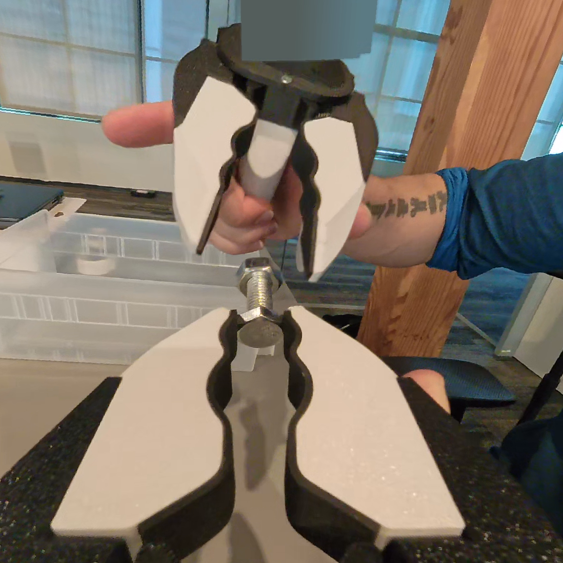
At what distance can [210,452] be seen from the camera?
7.0 centimetres

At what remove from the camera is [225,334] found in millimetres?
110

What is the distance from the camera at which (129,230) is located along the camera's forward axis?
0.538 m

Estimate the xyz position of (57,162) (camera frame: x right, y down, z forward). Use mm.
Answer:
(-2630, -1327, 4738)

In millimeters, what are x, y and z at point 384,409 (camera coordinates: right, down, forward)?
(22, 28, 83)

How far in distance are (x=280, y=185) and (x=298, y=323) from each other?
0.155 m

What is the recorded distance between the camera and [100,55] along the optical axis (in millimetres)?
4570

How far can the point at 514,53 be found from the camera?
82.1 centimetres

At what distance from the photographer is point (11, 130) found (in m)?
4.550

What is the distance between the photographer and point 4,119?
4507 millimetres

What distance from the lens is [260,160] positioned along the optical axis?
22.9cm

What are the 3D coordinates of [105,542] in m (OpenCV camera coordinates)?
(-0.027, 0.040, 0.054)

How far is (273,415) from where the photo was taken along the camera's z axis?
35.4 cm
